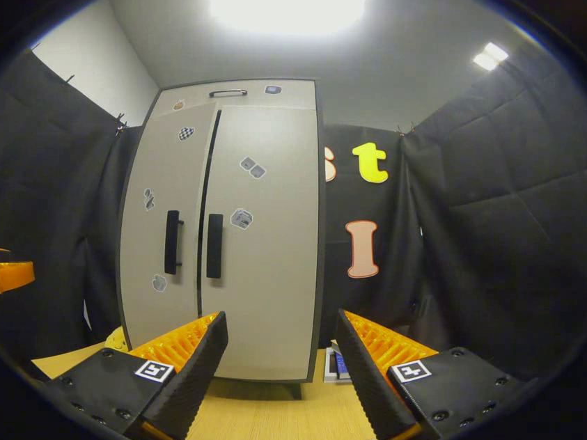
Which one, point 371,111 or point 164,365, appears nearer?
point 164,365

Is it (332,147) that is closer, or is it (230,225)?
(230,225)

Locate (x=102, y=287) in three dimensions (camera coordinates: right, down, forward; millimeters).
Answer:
(-832, 338, 657)

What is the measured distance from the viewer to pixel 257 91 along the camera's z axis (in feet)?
1.811

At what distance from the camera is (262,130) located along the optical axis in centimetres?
45.6

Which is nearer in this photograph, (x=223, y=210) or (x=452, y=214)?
(x=223, y=210)

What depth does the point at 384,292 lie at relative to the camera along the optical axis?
1.024 meters

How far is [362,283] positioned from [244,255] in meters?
0.812

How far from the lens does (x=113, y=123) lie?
2.652 ft

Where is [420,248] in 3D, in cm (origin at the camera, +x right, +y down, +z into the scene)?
(65.6, 16.2, 100.2)

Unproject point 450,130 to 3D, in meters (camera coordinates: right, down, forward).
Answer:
(0.716, -0.458, 0.747)

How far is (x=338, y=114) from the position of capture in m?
1.199

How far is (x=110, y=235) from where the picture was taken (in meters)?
0.725

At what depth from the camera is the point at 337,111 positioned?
1.201 m

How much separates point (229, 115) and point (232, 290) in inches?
16.67

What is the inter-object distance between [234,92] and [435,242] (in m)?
1.061

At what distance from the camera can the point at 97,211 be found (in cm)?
69.6

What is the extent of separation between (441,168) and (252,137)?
860 millimetres

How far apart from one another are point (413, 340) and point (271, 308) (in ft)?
3.186

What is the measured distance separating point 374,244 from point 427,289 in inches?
15.67

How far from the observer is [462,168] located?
0.693 m

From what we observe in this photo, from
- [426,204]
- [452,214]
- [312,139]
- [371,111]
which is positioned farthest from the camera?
[371,111]

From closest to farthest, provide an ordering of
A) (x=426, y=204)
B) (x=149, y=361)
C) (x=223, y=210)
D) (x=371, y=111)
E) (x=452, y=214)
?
(x=149, y=361) → (x=223, y=210) → (x=452, y=214) → (x=426, y=204) → (x=371, y=111)
